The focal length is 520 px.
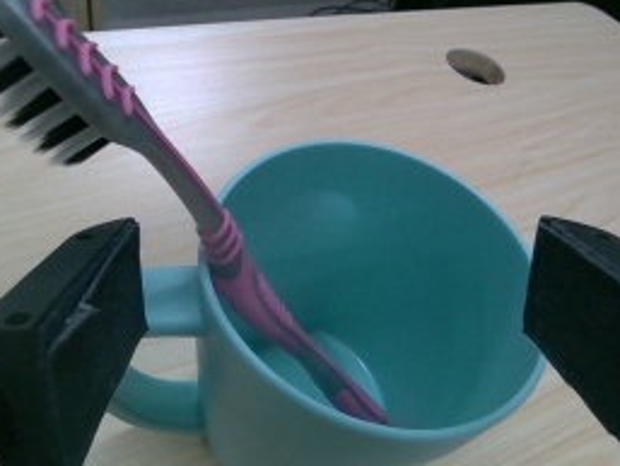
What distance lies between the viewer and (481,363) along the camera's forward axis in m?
0.151

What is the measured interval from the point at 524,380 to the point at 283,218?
8.2 centimetres

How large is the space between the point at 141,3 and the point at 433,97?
1427 mm

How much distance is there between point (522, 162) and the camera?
347 millimetres

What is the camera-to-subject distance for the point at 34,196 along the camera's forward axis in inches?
9.27

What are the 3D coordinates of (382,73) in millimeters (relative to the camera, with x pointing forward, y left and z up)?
(379, -52, 116)

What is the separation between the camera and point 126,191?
250 mm

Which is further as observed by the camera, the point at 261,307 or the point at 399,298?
the point at 399,298

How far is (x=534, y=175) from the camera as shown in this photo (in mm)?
343

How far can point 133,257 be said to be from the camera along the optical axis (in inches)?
3.45

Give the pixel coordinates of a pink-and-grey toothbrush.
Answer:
[136,131]

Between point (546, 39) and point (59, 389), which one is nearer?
point (59, 389)

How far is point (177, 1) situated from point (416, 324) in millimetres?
1647

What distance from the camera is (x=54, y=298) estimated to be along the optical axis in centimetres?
6.6

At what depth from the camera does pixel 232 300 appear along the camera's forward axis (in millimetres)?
119

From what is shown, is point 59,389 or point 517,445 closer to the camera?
point 59,389

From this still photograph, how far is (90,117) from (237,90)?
25.4 cm

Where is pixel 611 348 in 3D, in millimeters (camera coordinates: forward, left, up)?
(78, -43, -17)
